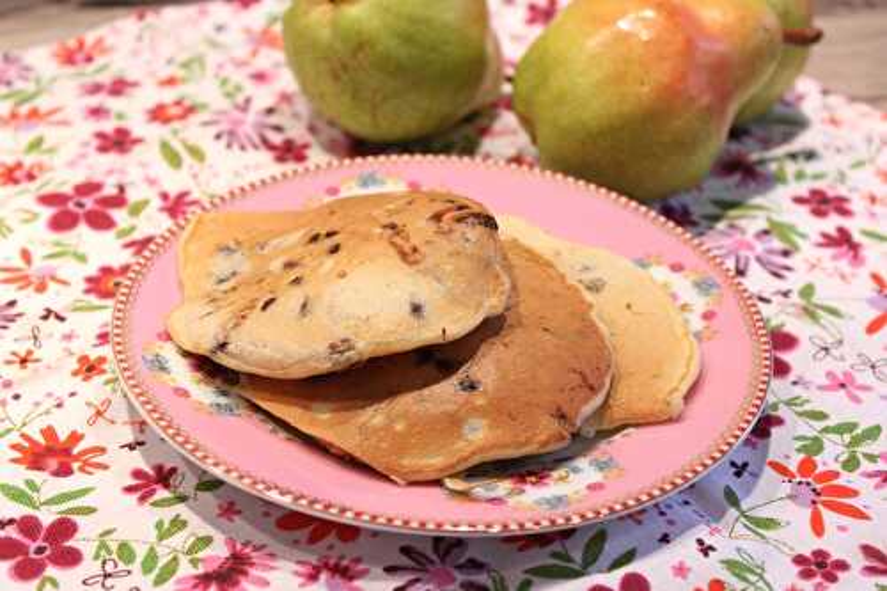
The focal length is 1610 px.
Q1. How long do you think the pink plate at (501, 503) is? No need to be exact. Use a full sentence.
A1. Measured end to end, the pink plate at (501, 503) is approximately 19 cm.

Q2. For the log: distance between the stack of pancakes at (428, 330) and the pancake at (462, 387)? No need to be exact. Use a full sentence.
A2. The 3D distance between the stack of pancakes at (428, 330) and the pancake at (462, 387) comes to 2 cm.

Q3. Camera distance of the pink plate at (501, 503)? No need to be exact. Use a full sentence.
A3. The pink plate at (501, 503) is at a depth of 44 cm.

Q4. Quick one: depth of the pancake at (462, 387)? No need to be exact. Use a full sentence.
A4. Relative to the camera, the pancake at (462, 387) sits at a depth of 46 cm.

